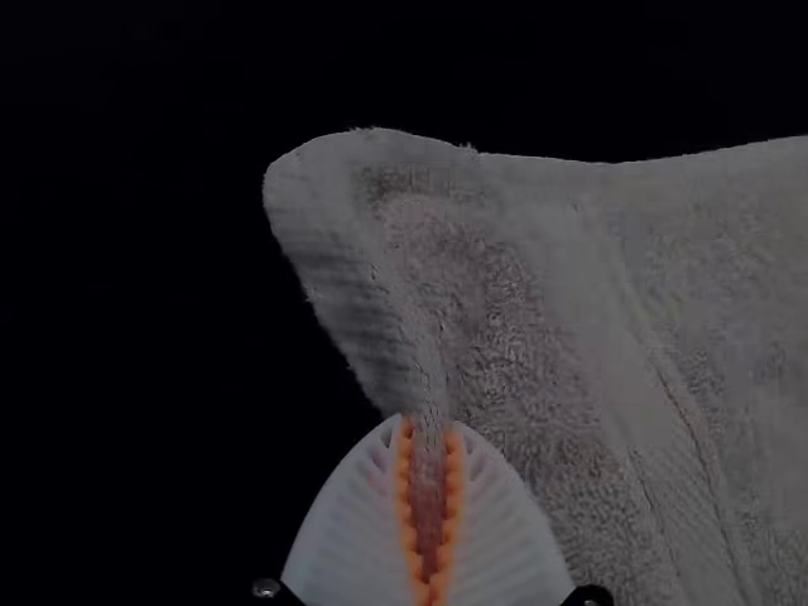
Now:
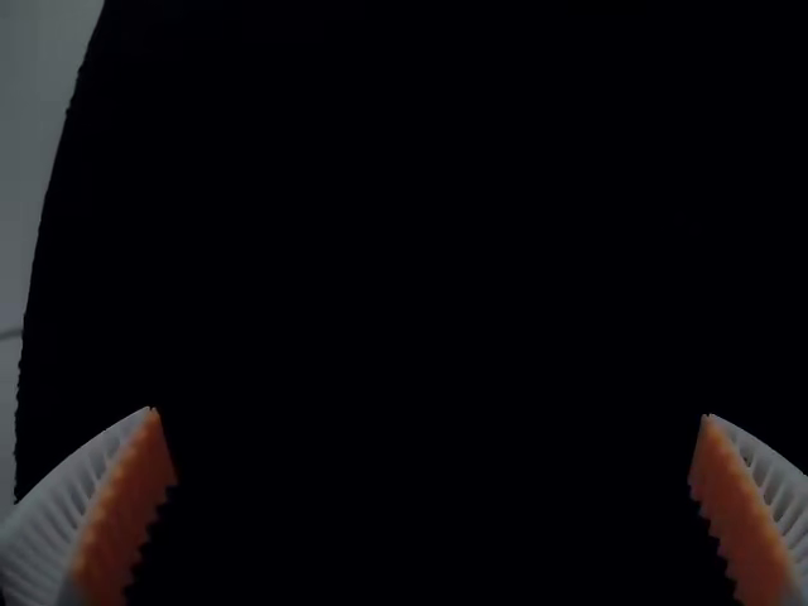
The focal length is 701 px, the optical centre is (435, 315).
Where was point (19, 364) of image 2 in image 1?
out of view
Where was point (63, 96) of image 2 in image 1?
out of view
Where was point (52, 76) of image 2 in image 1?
out of view
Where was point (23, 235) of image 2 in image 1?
out of view
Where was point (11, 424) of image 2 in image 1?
out of view
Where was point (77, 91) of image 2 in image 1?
out of view
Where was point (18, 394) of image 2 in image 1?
out of view
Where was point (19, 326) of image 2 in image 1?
out of view
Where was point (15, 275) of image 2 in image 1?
out of view
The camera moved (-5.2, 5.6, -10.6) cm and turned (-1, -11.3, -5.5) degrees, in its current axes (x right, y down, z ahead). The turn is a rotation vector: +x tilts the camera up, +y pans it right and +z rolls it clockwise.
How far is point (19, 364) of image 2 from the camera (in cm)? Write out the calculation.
Match in image 1: out of view, so can't triangulate
Estimated depth ≈ 25.6 cm
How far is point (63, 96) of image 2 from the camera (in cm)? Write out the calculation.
Match in image 1: out of view, so can't triangulate
Estimated depth ≈ 34.5 cm
